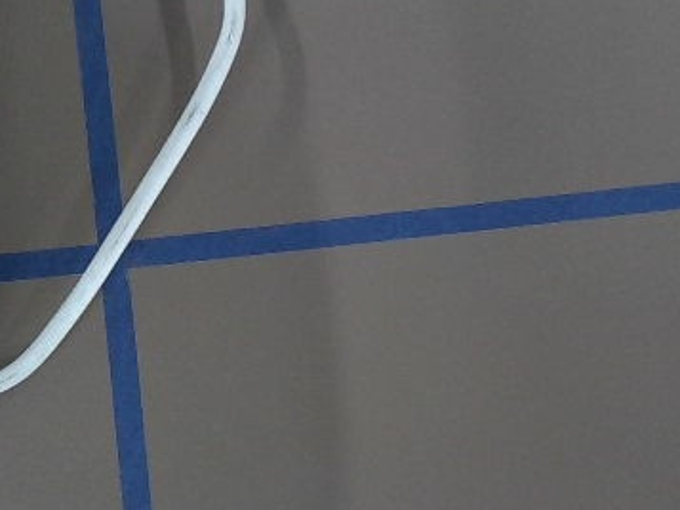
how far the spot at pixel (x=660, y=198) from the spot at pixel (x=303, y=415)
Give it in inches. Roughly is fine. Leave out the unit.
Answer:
6
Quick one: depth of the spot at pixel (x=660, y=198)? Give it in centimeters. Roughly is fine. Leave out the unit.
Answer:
34
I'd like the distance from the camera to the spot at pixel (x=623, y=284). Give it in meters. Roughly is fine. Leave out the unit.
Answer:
0.33
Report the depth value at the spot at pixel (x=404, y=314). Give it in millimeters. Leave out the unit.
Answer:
323
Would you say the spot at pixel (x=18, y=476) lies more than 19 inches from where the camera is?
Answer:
no
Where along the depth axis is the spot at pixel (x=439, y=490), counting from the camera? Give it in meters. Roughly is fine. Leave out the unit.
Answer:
0.32
